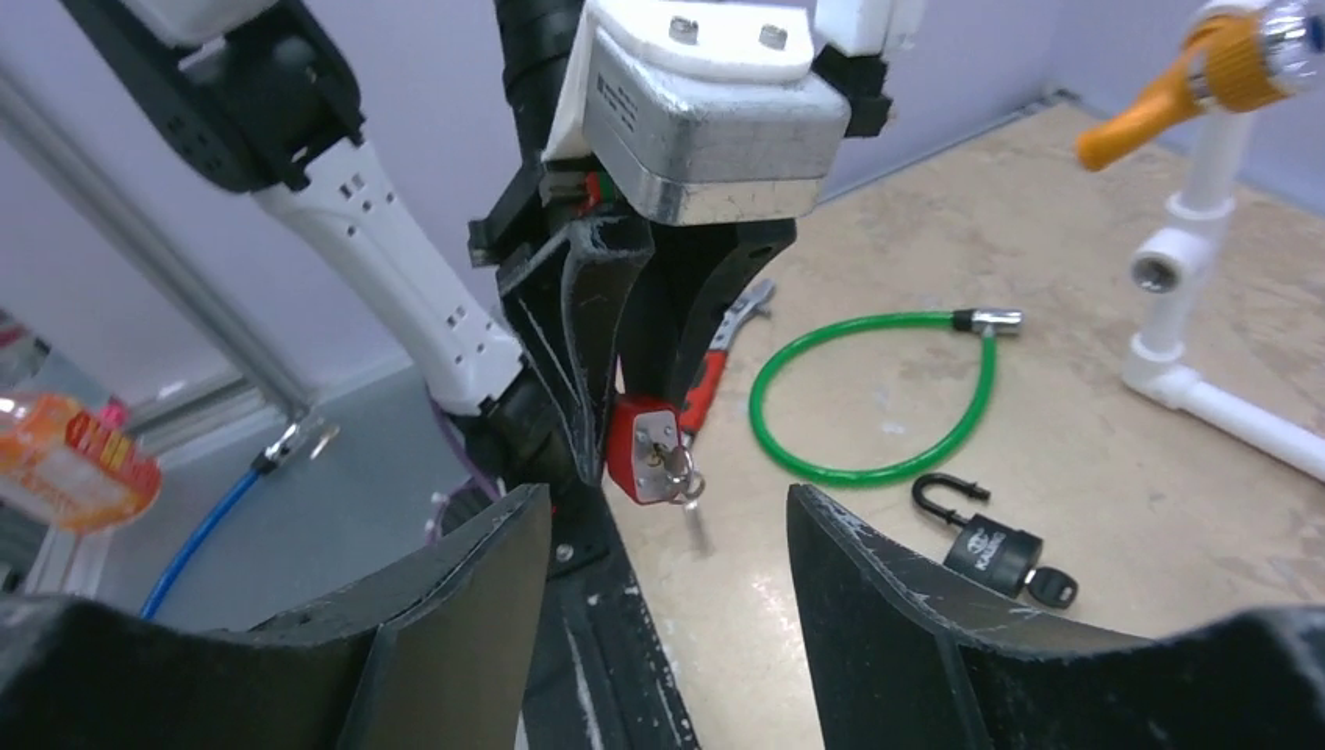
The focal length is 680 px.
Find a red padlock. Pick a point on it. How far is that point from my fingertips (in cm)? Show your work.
Where the fingertips would meet: pixel (666, 504), depth ≈ 14.8 cm
Red padlock: pixel (646, 430), depth ≈ 22.5 cm
Forward = object depth − fingertip depth = 22.5 − 14.8 = 7.7 cm
Right of the fingertips ≈ -0.8 cm
Down from the fingertips ≈ -1.1 cm
Total distance = √(forward² + right² + down²) = √(7.7² + (-0.8)² + (-1.1)²) = 7.8 cm
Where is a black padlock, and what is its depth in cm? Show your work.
Pixel: (996, 550)
Edge pixels: (916, 482), (1052, 606)
Apparent size = √((1052 − 916)² + (606 − 482)²) = 184 px
Physical size ≈ 12.7 cm
Depth = focal length × physical size ÷ apparent size = 680 × 12.7 ÷ 184 = 46.9 cm
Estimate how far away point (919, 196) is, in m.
0.782
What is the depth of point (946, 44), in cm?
80.9
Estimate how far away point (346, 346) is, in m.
0.782
